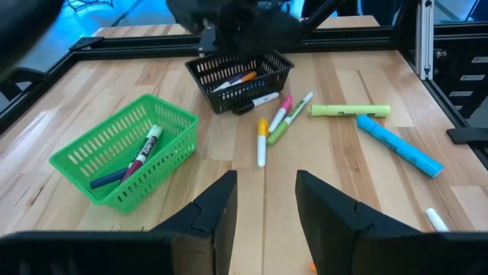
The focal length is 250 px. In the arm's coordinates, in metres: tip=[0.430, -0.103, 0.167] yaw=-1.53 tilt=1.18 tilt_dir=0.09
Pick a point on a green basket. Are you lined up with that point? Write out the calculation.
Green basket: at (99, 165)
Where the gripper would land, going straight down: below the image
Offset right in the image: about -0.230 m
Offset up in the image: about 0.157 m
Image right, in the arm's axes = (cos(yaw), sin(yaw)) = (cos(-1.53), sin(-1.53)) = (0.041, -0.999)
Image up, in the arm's axes = (-sin(yaw), cos(yaw)) = (0.999, 0.041)
Move = offset right * image right + offset up * image up = -0.230 * (0.041, -0.999) + 0.157 * (0.999, 0.041) = (0.147, 0.236) m
Target = tip + move = (0.430, -0.103) + (0.147, 0.236) = (0.577, 0.133) m
Length of the move = sqrt(0.147^2 + 0.236^2) = 0.278 m
Lined up (within 0.02 m)? 0.278 >= 0.02, so no
